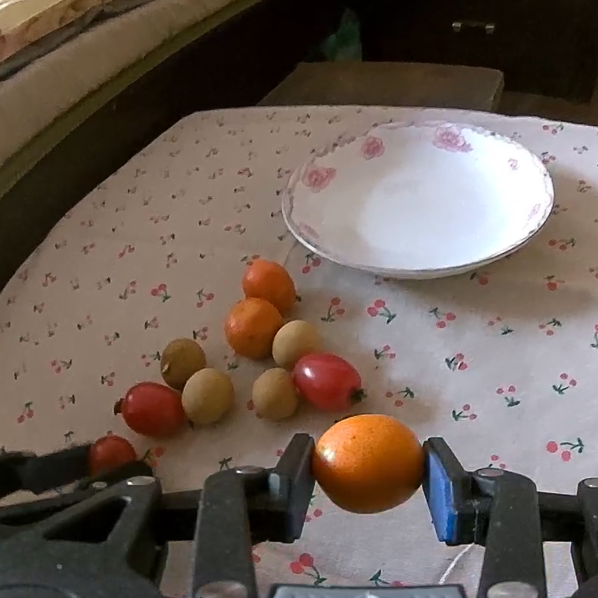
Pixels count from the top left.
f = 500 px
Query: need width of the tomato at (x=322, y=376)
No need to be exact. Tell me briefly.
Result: My estimate is 4 centimeters.
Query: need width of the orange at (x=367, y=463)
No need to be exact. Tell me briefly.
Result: My estimate is 3 centimeters.
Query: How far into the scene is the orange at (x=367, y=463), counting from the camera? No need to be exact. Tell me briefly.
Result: Approximately 12 centimeters.
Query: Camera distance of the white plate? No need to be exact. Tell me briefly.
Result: Roughly 36 centimeters.
